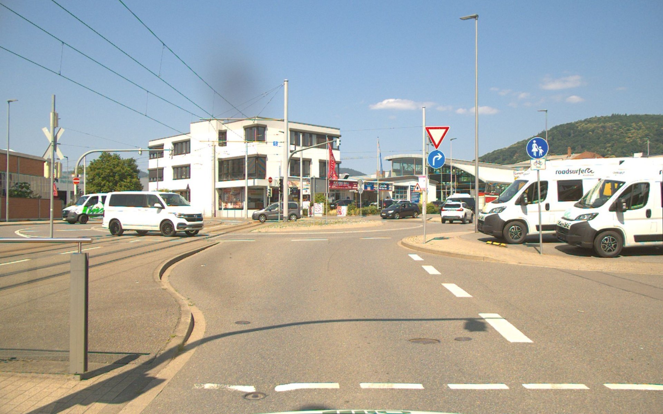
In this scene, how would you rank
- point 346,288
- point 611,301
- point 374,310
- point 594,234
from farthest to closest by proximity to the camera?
point 594,234
point 346,288
point 611,301
point 374,310

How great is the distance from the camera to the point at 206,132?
7259 cm

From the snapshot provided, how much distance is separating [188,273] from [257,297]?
389 cm

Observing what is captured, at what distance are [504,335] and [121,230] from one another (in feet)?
74.5

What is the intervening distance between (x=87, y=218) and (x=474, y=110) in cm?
3156

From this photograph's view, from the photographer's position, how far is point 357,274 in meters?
12.1

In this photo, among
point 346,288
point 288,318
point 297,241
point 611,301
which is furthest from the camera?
point 297,241

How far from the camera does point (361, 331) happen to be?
6.75m

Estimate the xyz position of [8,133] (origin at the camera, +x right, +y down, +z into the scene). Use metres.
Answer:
(-25.83, -5.28, 43.88)

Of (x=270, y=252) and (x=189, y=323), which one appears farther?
(x=270, y=252)

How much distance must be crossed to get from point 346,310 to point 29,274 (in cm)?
704

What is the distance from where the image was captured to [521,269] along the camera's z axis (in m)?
13.0

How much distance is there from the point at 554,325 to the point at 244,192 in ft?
207

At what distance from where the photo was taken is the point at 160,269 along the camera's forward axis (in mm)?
12156

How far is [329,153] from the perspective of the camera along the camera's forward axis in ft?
201

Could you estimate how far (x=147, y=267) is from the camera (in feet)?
40.8

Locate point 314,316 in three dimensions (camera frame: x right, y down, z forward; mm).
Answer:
(-306, 1464, 7593)

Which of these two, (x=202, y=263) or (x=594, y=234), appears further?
(x=594, y=234)

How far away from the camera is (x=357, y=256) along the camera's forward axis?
15.8 metres

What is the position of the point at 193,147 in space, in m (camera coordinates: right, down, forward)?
(-19.08, -7.17, 74.21)

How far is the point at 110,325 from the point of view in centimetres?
641

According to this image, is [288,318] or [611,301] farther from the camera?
[611,301]

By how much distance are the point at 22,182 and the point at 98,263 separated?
43.2 meters
